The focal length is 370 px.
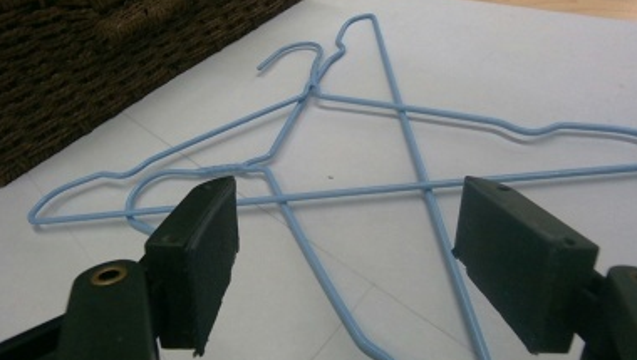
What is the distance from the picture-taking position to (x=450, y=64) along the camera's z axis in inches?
11.55

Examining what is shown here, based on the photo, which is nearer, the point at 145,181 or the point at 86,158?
the point at 145,181

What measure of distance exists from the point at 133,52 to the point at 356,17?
0.22 meters

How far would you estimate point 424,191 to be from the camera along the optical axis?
214mm

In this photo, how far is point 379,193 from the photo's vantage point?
8.65 inches

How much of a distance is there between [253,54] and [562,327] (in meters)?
0.35

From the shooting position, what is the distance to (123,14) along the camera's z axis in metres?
0.30

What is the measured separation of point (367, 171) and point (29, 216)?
24.1 cm

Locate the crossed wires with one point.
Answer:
(413, 185)

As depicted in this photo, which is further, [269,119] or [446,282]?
[269,119]

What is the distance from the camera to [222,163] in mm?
263

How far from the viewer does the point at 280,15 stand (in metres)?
0.41

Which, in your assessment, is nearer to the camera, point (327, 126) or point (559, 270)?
point (559, 270)

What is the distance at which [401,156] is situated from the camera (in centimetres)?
23.7

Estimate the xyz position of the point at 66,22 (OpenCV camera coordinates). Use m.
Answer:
(-0.192, -0.120, 0.274)

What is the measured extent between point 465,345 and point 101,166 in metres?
0.28

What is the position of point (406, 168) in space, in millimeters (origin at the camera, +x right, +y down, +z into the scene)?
(55, -7, 229)

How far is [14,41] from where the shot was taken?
0.848 ft
